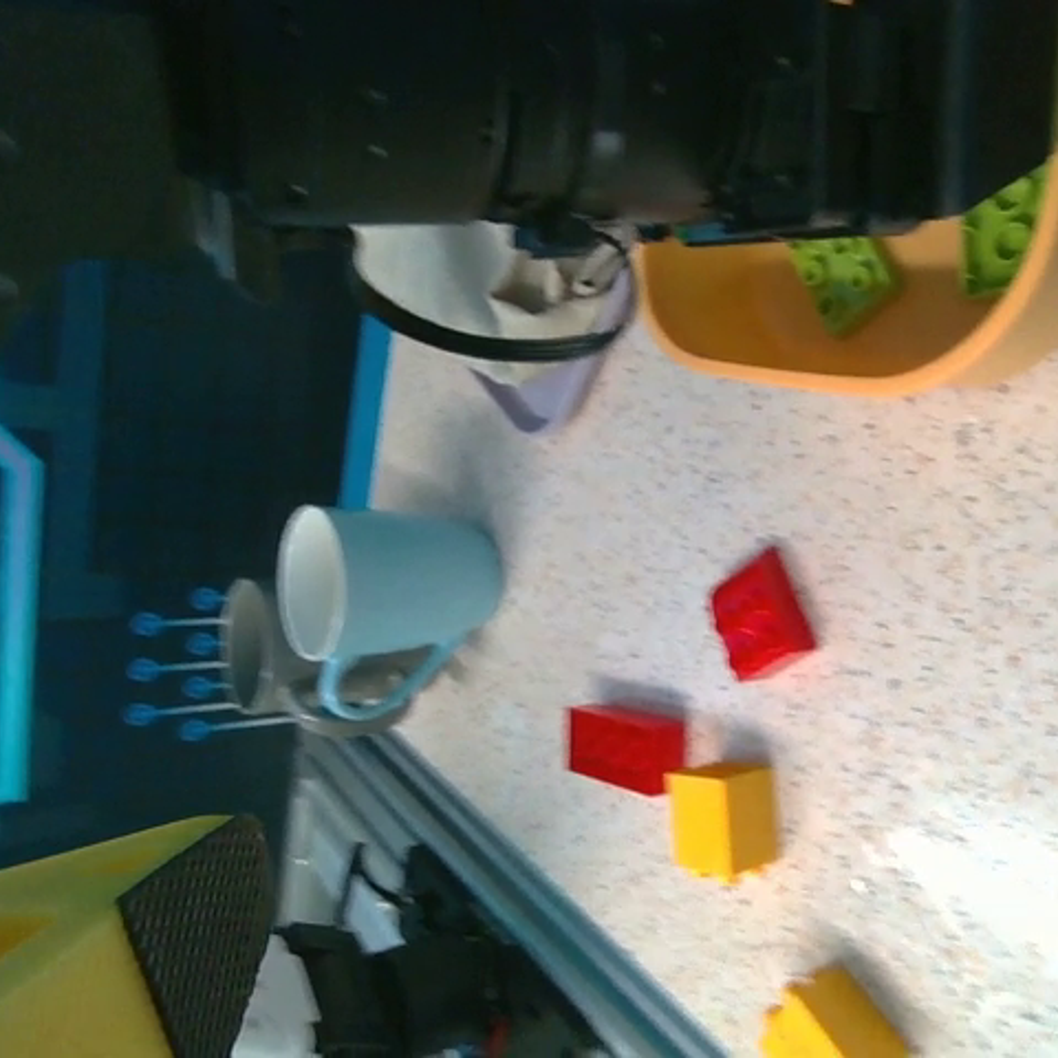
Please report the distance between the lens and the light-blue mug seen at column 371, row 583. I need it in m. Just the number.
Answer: 0.445
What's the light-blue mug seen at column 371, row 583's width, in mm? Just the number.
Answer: 112
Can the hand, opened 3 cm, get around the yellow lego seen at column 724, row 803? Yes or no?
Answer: no
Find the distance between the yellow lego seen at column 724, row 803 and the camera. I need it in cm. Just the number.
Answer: 33.9
